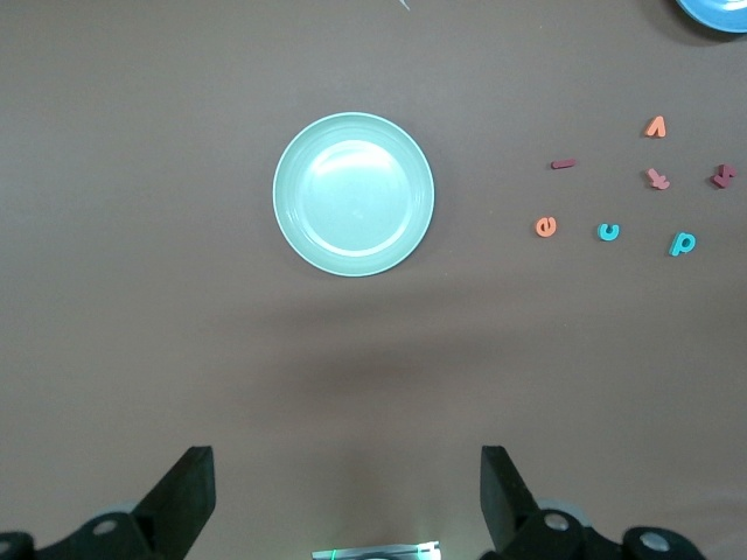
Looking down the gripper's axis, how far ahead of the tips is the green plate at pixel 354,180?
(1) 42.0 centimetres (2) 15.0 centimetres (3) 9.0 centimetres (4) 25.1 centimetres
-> (1) 42.0 centimetres
